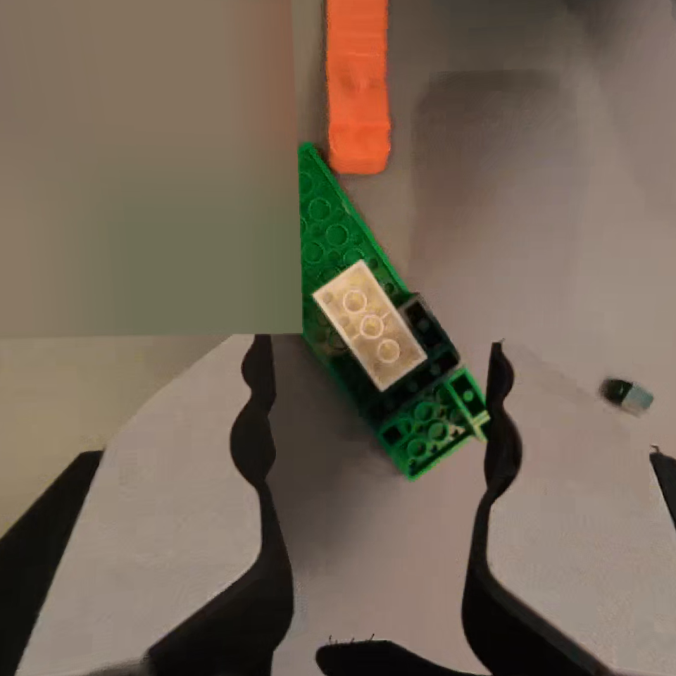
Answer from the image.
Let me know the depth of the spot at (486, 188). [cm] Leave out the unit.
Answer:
17.0
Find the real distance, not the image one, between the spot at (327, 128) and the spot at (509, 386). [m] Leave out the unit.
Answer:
0.095
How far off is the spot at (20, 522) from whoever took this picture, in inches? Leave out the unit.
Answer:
3.2
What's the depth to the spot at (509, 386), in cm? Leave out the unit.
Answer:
10.4
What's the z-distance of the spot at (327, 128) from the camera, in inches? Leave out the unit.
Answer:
6.4
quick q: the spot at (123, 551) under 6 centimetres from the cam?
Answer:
Nope.
